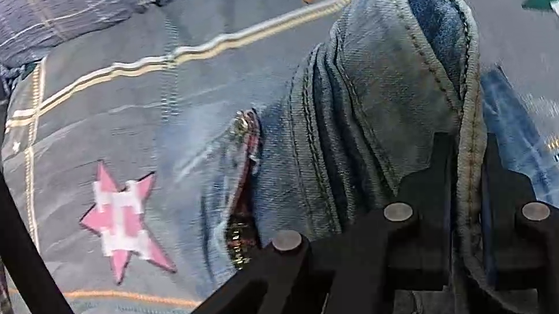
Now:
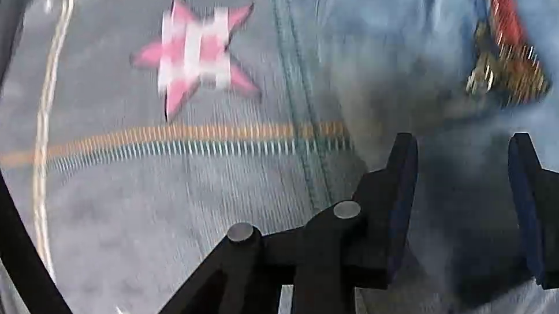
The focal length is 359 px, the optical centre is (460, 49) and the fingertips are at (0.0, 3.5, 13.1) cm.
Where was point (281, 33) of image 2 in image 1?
[176, 207]
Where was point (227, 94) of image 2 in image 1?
[151, 265]
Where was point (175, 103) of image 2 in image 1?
[119, 269]
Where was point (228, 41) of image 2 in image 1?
[142, 212]
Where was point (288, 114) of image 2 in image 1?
[194, 286]
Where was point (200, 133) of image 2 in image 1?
[142, 297]
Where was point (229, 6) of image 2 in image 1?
[137, 177]
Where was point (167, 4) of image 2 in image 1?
[95, 166]
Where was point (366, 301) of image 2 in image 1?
out of view
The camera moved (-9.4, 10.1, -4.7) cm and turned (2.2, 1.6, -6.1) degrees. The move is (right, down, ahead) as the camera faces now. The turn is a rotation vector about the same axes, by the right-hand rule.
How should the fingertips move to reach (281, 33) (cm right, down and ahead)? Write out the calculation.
Same point in image 1: (176, 207)
Lens distortion: too large to triangulate
Depth by eye ≈ 20.0 cm
Right of the camera ≈ -10.9 cm
Down from the camera ≈ -1.0 cm
Offset = (right, down, depth) - fingertips = (-10.9, -1.0, 20.0) - (0.0, 3.5, 13.1) = (-10.9, -4.5, 6.9) cm
Between the fingers? no
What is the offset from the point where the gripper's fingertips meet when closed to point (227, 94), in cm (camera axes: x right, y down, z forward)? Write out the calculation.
Same point in image 1: (151, 265)
Lens distortion: too large to triangulate
Depth by eye ≈ 16.7 cm
Right of the camera ≈ -12.9 cm
Down from the camera ≈ 2.5 cm
Offset = (right, down, depth) - fingertips = (-12.9, 2.5, 16.7) - (0.0, 3.5, 13.1) = (-12.9, -1.0, 3.6) cm
Between the fingers? no
